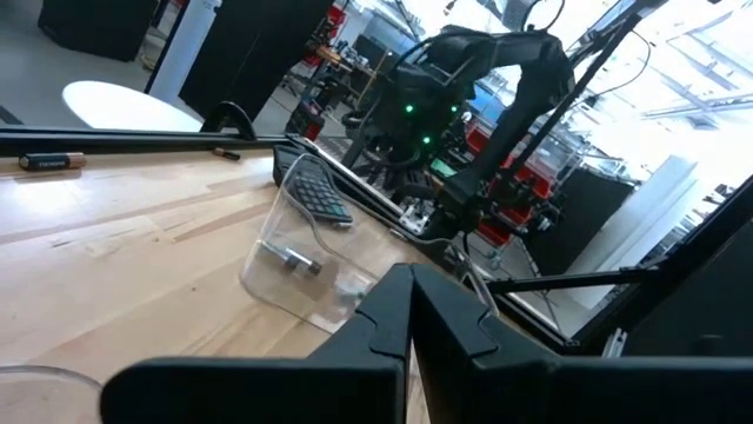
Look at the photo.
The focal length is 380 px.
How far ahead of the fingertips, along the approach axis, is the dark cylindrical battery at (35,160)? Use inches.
8.9 inches
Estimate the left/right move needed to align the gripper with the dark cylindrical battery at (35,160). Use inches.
Left: 12.2 inches
